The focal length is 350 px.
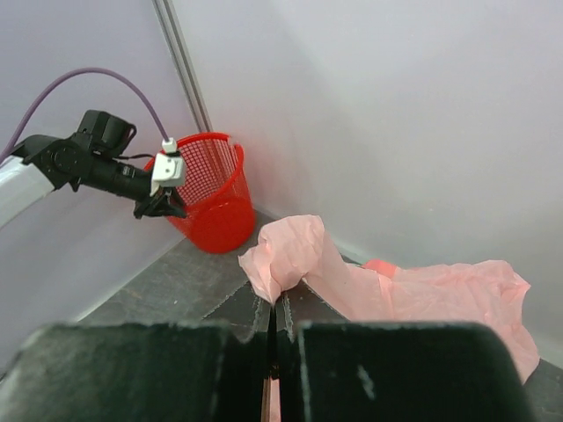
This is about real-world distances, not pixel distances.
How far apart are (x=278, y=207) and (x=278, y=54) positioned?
0.41m

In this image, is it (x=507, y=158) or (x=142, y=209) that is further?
(x=142, y=209)

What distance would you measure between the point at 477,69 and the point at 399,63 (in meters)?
0.10

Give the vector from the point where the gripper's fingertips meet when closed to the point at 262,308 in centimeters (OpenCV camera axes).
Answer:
(-0.2, 0.4, -6.2)

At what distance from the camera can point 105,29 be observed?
68.4 centimetres

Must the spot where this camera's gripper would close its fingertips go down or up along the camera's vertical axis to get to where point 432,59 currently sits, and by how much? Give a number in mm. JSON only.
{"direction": "up", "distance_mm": 224}

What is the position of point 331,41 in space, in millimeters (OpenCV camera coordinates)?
(81, -269, 540)

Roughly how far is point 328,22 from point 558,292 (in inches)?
21.25

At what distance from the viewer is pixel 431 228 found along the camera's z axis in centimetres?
61.2

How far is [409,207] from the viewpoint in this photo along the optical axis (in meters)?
0.62

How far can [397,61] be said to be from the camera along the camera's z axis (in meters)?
0.49

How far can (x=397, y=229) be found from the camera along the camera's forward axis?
67.2 centimetres

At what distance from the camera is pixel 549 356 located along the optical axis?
567 millimetres

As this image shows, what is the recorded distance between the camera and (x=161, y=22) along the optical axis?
2.481 ft

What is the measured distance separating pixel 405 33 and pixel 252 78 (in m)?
0.34

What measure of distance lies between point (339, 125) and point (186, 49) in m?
0.43

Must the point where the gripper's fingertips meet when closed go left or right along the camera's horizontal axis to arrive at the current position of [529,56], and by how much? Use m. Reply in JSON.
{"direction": "right", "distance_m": 0.283}

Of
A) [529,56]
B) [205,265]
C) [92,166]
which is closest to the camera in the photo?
[529,56]

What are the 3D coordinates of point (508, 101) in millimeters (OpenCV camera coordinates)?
(283, -136, 421)

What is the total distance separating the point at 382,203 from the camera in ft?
2.17

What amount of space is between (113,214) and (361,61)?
2.166 feet

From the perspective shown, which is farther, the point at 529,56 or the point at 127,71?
the point at 127,71

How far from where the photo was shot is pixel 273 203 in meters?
0.94

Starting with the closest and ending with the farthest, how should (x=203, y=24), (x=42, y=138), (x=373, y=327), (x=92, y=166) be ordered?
1. (x=373, y=327)
2. (x=42, y=138)
3. (x=92, y=166)
4. (x=203, y=24)

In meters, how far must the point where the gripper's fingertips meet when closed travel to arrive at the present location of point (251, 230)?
0.74

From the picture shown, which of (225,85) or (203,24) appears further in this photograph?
(225,85)

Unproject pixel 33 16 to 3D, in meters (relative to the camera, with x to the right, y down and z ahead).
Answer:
(-0.432, -0.344, 0.599)
